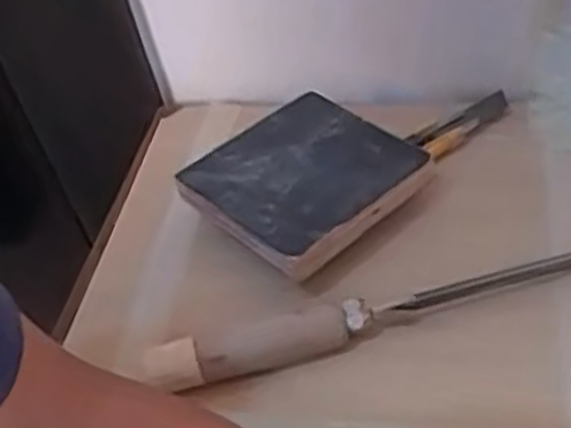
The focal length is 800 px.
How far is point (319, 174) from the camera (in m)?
0.501
